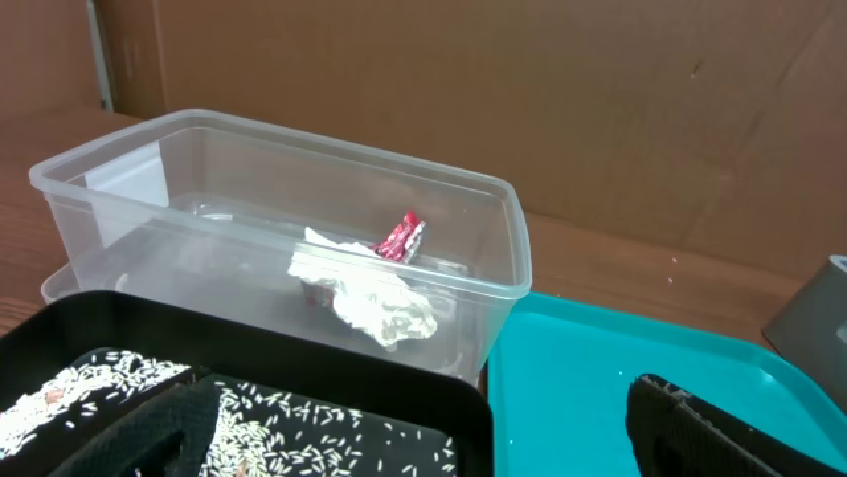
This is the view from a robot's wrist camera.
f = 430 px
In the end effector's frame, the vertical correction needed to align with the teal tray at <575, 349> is 181 millimetres down.
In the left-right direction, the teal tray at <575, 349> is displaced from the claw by 133 millimetres right.
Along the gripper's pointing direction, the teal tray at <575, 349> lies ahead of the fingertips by 227 millimetres.
